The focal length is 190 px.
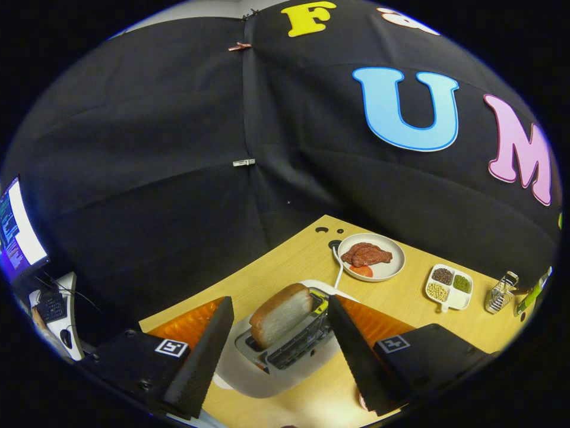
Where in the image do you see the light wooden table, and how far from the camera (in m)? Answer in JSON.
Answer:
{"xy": [420, 308], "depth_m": 0.329}

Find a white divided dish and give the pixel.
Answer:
[449,286]

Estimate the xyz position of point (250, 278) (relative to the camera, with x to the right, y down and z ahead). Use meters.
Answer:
(-0.092, 0.195, 0.485)

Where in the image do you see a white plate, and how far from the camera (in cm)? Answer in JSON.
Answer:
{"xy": [389, 270], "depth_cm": 46.5}

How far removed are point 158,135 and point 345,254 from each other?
77.3cm

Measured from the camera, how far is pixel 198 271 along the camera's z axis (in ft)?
2.583

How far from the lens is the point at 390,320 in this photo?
87 millimetres

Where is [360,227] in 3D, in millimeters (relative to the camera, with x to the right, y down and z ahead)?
(283, 58, 696)

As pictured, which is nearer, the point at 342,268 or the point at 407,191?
the point at 342,268

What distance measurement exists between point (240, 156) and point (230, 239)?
0.441m

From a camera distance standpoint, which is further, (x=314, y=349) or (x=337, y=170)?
(x=337, y=170)

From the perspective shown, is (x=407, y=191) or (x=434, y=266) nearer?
(x=434, y=266)

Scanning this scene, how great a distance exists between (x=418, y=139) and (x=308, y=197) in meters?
0.551

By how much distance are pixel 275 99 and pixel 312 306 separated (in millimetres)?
878

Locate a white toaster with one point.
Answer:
[253,371]

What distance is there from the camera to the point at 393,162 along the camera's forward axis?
541 mm

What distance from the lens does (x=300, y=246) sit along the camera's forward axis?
61.1 centimetres

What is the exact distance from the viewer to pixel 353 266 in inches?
19.46

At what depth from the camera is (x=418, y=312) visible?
0.321 metres

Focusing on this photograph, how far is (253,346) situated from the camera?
171 mm

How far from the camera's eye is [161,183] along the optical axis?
599mm
